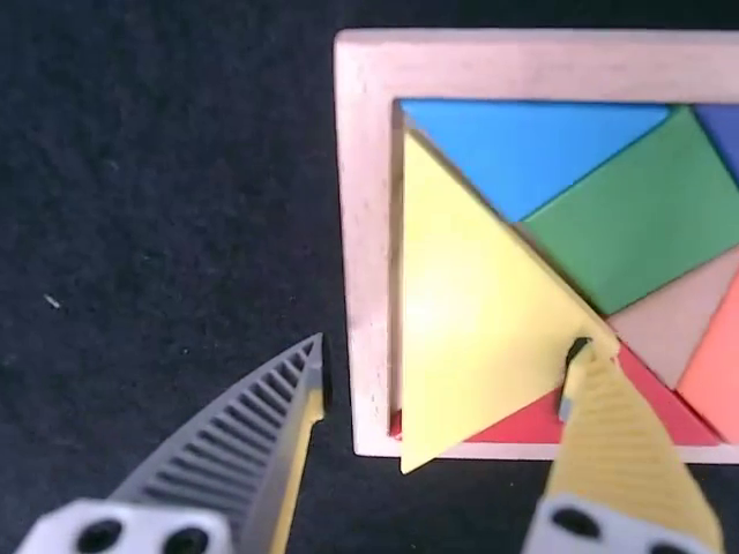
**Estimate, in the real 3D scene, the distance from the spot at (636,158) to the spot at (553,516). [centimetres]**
6.7 centimetres

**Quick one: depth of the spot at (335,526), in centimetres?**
19.8 centimetres

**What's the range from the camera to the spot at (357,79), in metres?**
0.092 metres

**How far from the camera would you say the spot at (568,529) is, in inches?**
2.8 inches

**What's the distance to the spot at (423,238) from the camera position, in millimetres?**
110 millimetres

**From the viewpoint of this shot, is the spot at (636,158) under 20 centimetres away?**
Yes

